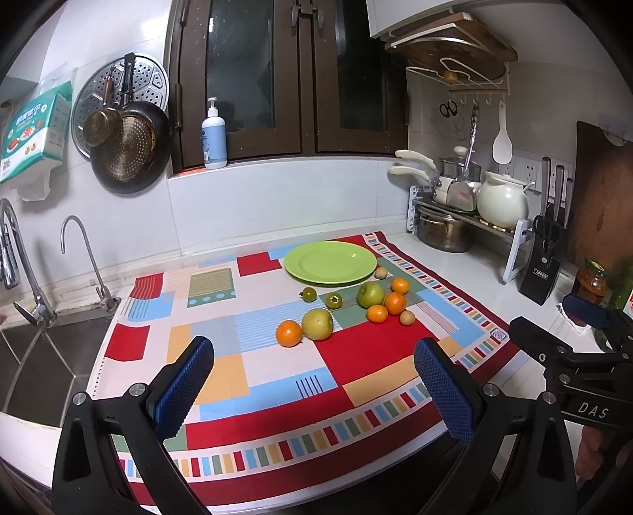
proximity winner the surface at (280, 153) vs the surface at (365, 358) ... the surface at (365, 358)
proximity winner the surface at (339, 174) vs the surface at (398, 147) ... the surface at (339, 174)
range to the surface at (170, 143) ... 44.2 centimetres
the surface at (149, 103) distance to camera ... 36.3 centimetres
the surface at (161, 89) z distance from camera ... 36.8 centimetres
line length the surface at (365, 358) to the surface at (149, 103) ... 68.2 centimetres
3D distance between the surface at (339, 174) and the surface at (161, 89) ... 53.6 centimetres
